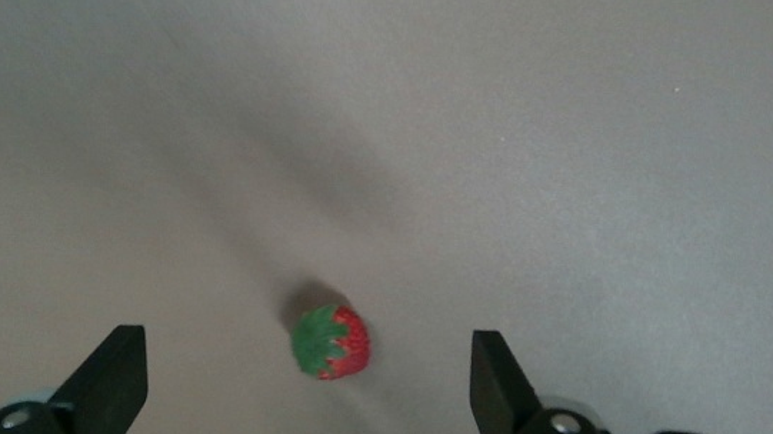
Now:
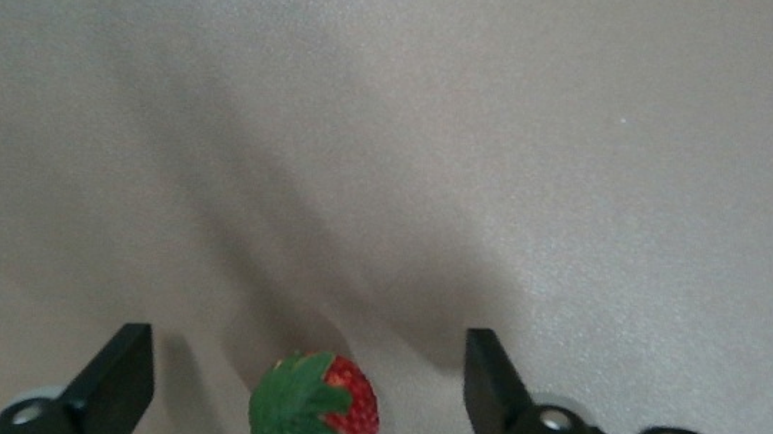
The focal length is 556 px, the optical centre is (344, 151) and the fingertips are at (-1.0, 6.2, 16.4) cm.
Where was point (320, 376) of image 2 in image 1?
[330, 318]
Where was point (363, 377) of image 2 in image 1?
[357, 316]
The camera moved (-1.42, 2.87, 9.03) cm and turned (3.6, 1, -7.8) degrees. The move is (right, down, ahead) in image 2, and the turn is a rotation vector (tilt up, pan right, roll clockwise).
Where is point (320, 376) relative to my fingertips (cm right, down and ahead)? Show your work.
Match in image 1: (330, 318)
Lens distortion: small
With the camera's turn undone = (330, 318) rotated by (-3.6, -1, 7.8) degrees = (294, 353)
Disparity in x = 294 - 320 = -26 px
Pixels from centre = 294 - 344 = -50 px
Depth = (focal length * move right - pixels from centre * move ahead) / disparity = (556 * (-1.42) - (-50) * 9.03) / (-26) = (-789.52 - (-451.5)) / (-26) = -338.02 / (-26) = 13.0 cm
Right of the camera = (x - centre x) * depth / focal length = (320 - 344) * 13.0 / 556 = -0.6 cm
Down from the camera = (y - centre y) * depth / focal length = (376 - 151) * 13.0 / 556 = 5.3 cm
From the fingertips = (right, down, depth) - fingertips = (-0.6, 5.3, 13.0) - (-1.0, 6.2, 16.4) = (0.4, -0.9, -3.4) cm
Is that point where the fingertips would close? maybe
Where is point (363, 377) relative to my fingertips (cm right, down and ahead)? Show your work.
Match in image 1: (357, 316)
Lens distortion: small
With the camera's turn undone = (357, 316) rotated by (-3.6, -1, 7.8) degrees = (322, 354)
Disparity in x = 322 - 363 = -41 px
Pixels from centre = 322 - 344 = -22 px
Depth = (focal length * move right - pixels from centre * move ahead) / disparity = (556 * (-1.42) - (-22) * 9.03) / (-41) = (-789.52 - (-198.66)) / (-41) = -590.86 / (-41) = 14.4 cm
Right of the camera = (x - centre x) * depth / focal length = (363 - 344) * 14.4 / 556 = 0.5 cm
Down from the camera = (y - centre y) * depth / focal length = (377 - 151) * 14.4 / 556 = 5.9 cm
From the fingertips = (right, down, depth) - fingertips = (0.5, 5.9, 14.4) - (-1.0, 6.2, 16.4) = (1.5, -0.3, -2.0) cm
Is that point where the fingertips would close? yes
